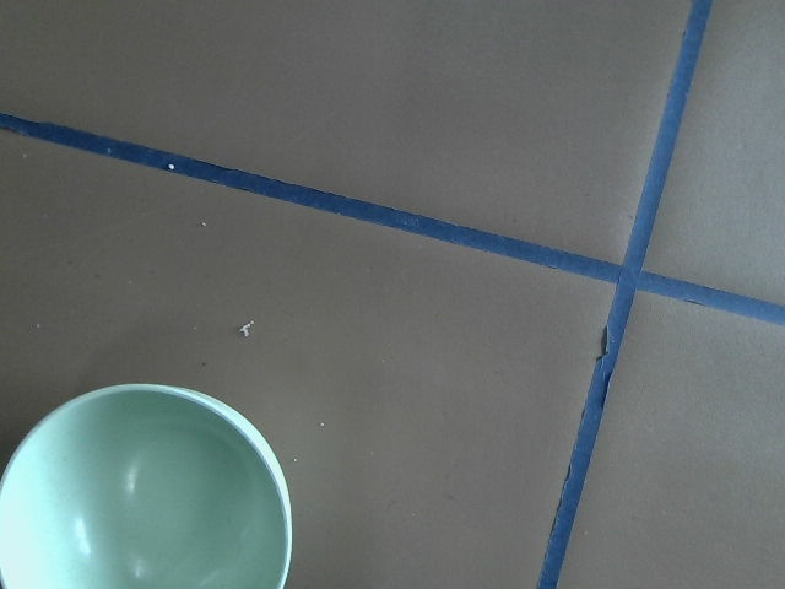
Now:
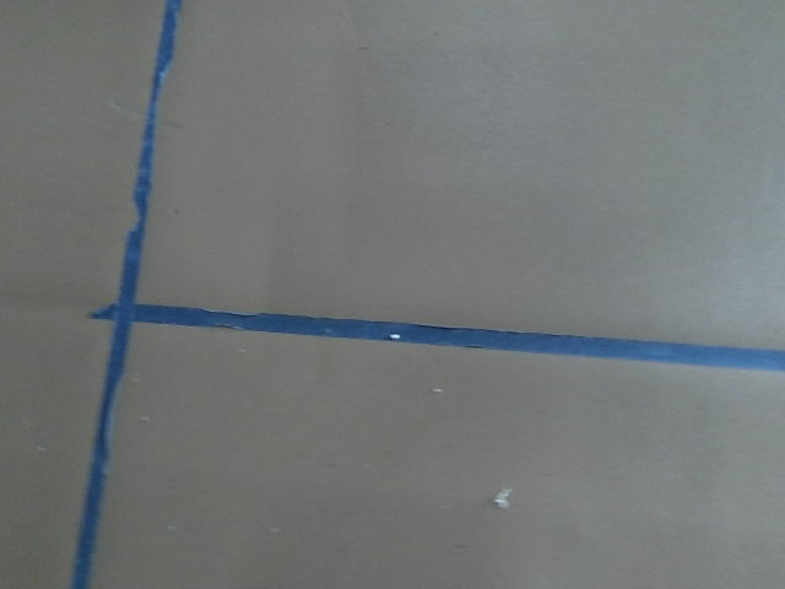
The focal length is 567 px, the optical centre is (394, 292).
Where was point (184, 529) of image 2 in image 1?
out of view
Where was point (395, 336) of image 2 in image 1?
[172, 167]
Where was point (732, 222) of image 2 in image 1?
[501, 114]
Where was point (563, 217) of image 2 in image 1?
[348, 80]
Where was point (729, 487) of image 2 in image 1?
[441, 348]
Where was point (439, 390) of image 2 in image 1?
[205, 224]
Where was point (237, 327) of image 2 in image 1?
[22, 132]
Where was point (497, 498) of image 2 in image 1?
[241, 328]
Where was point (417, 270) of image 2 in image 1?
[202, 107]
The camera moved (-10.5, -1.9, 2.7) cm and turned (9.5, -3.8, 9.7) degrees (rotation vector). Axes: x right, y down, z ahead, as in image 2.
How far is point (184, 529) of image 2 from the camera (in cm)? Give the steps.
Match in image 1: out of view, so can't triangulate
Estimated depth ≈ 29.1 cm
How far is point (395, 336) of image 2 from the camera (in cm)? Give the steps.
Match in image 1: (172, 167)
Lens distortion: small
With the camera's turn undone = (172, 167) rotated by (-9.5, 3.8, -9.7) degrees = (208, 299)
Parallax in x = 208 − 395 = -187 px
Pixels from centre = 208 − 394 = -186 px
Depth = (focal length × move right − pixels from centre × move ahead) ÷ parallax = (567 × (-10.5) − (-186) × 2.7) ÷ (-187) = (-5953.5 − (-502.2)) ÷ (-187) = -5451.3 ÷ (-187) = 29.2 cm
